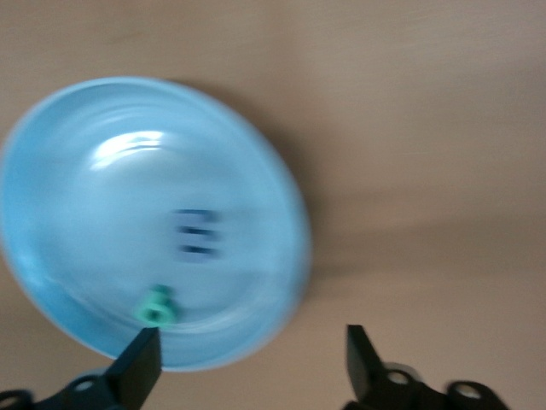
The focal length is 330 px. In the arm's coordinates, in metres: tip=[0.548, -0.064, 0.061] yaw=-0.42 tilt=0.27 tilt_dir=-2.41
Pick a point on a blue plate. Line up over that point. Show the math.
Blue plate: at (95, 161)
Going straight down, the gripper lands at: (269, 274)
Gap right in the picture: about -0.111 m
Gap up in the picture: about 0.075 m
Picture right, in the arm's axes = (cos(yaw), sin(yaw)) = (cos(-0.42), sin(-0.42)) = (0.913, -0.408)
Picture up, in the arm's axes = (-sin(yaw), cos(yaw)) = (0.408, 0.913)
Move = gap right * picture right + gap up * picture up = -0.111 * (0.913, -0.408) + 0.075 * (0.408, 0.913) = (-0.071, 0.114) m
Target = tip + move = (0.548, -0.064) + (-0.071, 0.114) = (0.477, 0.050) m
Length of the move = sqrt((-0.071)^2 + 0.114^2) = 0.134 m
Lined up to begin with (within 0.02 m)? 0.134 >= 0.02, so no
